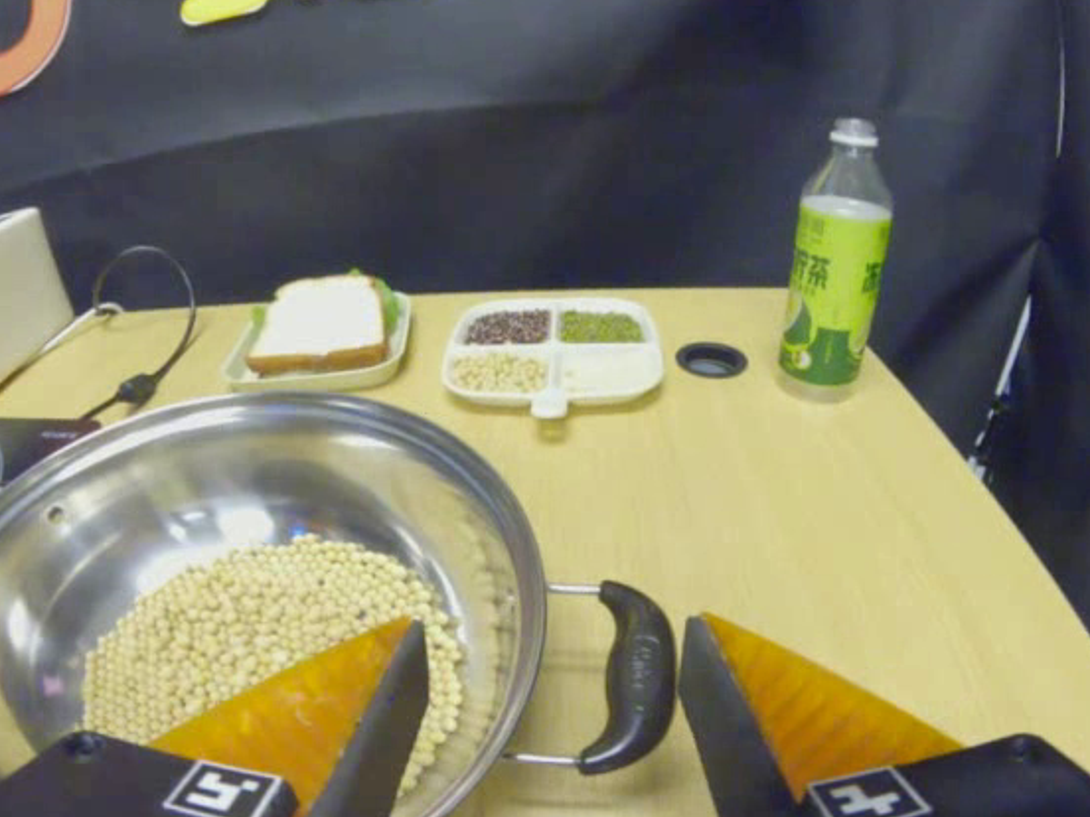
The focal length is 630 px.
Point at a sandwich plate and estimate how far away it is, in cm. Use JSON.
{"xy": [237, 371], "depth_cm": 45.9}
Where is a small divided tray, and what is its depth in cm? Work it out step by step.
Pixel: (589, 371)
Edges: (443, 357), (664, 357)
Span in the image = 664 − 443 = 221 px
Real span ≈ 16.2 cm
Depth = focal length × real span / span in the image = 630 × 16.2 / 221 = 46.2 cm
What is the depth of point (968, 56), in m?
0.541
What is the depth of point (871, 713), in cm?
9.1
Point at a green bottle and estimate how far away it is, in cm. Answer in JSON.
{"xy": [842, 214], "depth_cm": 34.8}
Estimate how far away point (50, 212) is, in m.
0.604
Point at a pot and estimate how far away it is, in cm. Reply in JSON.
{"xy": [237, 470], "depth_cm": 28.9}
